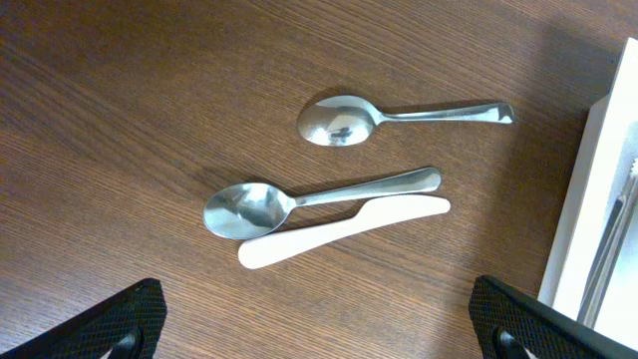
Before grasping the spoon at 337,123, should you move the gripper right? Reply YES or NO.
YES
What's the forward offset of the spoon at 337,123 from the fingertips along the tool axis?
188 millimeters.
